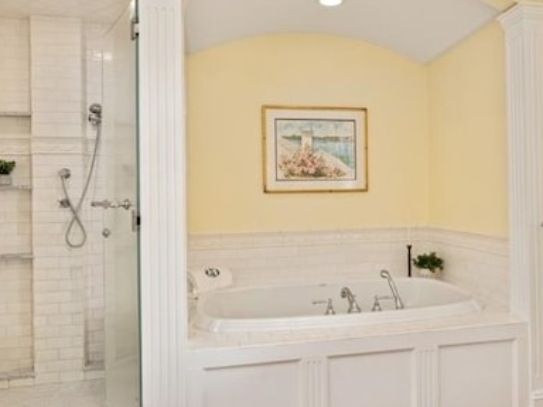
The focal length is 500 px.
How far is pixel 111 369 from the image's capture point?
290cm

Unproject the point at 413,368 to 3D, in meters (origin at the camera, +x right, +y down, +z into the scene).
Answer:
(0.71, 0.82, 2.43)

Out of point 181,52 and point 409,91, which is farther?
point 409,91

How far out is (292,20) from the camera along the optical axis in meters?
3.45

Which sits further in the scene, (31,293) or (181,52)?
(31,293)

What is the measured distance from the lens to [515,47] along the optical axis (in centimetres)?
263

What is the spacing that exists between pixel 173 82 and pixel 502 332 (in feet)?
6.74

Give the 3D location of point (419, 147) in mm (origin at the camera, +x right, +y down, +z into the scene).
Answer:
(1175, -443, 3877)

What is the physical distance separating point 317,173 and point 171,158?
167cm

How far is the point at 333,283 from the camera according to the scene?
3.63 metres

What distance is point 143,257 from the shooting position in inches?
89.6

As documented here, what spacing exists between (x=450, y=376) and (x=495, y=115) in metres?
1.58

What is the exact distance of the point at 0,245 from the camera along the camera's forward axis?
3.55 m

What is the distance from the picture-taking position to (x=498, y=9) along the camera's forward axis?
270 cm

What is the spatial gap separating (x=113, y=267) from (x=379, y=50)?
8.14ft

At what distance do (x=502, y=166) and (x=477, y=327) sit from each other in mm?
1001

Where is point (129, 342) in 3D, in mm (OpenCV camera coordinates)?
(-666, 664, 2502)

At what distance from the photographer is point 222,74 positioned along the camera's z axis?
3697 millimetres

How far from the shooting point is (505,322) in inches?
99.6

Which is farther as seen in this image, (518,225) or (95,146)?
(95,146)

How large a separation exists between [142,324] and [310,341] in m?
0.75
